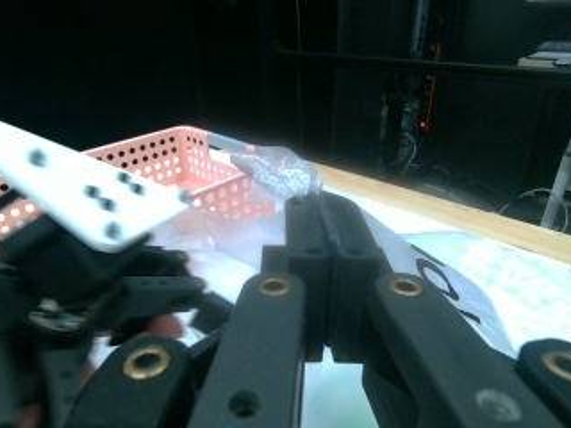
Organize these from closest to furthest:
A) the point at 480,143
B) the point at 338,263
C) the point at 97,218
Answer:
the point at 338,263
the point at 97,218
the point at 480,143

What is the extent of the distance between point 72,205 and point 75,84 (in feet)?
3.868

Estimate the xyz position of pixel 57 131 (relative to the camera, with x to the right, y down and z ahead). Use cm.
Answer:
(-66.1, -24.1, 112.3)

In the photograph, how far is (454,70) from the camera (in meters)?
0.990

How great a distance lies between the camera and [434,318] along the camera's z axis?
6.4cm

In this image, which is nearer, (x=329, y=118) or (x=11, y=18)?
(x=11, y=18)

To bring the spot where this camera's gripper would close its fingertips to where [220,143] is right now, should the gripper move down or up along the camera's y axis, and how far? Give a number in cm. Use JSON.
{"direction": "up", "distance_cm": 9.6}

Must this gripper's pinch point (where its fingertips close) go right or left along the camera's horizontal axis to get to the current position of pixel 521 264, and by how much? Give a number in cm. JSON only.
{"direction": "right", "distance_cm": 21.4}

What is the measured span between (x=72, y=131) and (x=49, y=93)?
0.120m

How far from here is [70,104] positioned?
3.696 ft

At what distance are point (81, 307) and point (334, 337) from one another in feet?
0.437

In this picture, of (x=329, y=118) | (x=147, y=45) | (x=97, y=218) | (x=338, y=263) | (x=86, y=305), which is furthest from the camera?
(x=329, y=118)

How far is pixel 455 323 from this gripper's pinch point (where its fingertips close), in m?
0.054

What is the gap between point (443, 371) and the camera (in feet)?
0.174

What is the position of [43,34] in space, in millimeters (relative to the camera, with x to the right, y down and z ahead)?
(-642, -477, 1025)

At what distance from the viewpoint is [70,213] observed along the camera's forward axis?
5.44 inches

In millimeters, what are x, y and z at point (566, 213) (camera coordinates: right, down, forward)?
(1044, -3, 1426)

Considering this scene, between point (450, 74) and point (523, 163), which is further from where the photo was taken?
point (523, 163)

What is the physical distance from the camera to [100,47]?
1.148m

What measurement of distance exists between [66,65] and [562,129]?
1708 millimetres

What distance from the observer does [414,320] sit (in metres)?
0.063

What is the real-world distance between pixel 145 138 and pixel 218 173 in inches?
4.27

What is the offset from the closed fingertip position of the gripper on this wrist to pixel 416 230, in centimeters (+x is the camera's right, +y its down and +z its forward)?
(13.7, 1.2, 32.0)

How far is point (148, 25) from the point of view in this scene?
4.082 ft

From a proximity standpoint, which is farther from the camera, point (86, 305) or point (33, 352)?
point (86, 305)

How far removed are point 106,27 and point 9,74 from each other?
30.1 centimetres

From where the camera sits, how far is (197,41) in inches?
54.76
